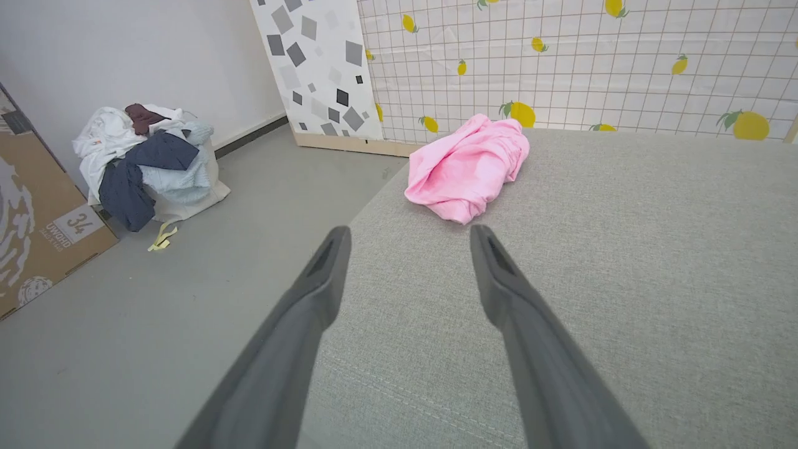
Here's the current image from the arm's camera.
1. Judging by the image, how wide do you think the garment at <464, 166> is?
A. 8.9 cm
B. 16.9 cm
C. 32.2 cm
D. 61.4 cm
B
